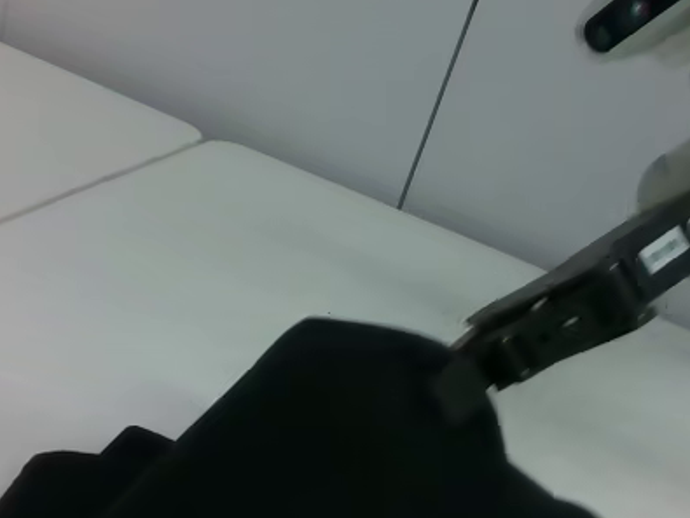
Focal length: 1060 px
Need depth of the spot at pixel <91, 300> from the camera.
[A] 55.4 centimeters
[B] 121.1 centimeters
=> A
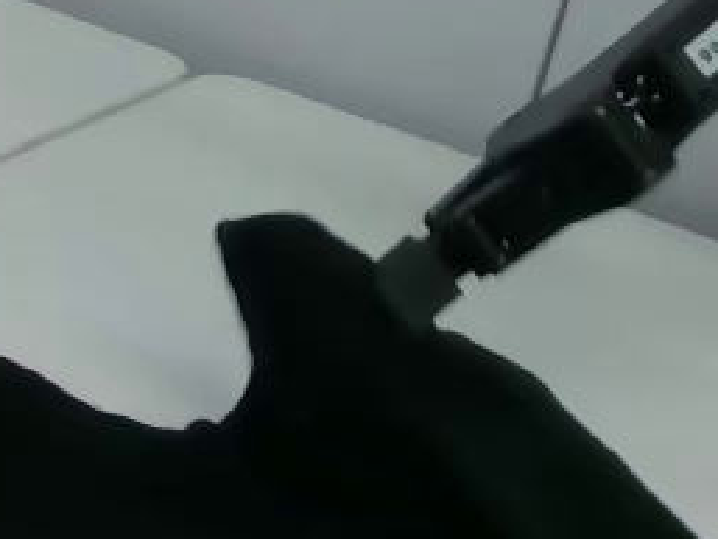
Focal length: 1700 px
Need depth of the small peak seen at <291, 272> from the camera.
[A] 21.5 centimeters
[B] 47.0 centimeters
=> B
